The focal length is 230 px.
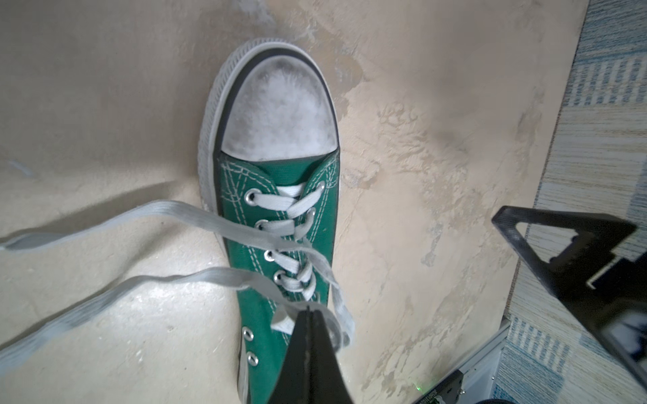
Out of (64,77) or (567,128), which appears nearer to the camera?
(64,77)

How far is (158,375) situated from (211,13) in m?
0.218

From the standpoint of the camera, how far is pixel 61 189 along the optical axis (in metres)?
0.111

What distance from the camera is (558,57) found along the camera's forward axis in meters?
0.345

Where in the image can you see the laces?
[290,224]

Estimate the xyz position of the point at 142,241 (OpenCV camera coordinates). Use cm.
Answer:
(-9.9, 2.6, 13.3)

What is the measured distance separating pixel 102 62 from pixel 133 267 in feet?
0.339

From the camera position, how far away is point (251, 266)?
0.422 ft

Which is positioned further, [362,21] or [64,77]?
[362,21]

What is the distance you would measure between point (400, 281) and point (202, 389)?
0.719ft

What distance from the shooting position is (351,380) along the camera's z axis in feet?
0.879

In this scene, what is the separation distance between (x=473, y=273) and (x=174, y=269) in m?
0.426

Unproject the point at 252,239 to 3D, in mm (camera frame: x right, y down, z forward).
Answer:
(-31, 22, 118)

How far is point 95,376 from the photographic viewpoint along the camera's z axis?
0.137 meters

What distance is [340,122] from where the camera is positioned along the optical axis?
18.1cm

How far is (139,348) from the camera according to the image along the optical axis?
14.5cm

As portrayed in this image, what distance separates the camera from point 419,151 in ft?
0.771

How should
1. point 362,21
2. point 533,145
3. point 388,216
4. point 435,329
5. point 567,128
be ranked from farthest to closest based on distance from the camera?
1. point 567,128
2. point 533,145
3. point 435,329
4. point 388,216
5. point 362,21
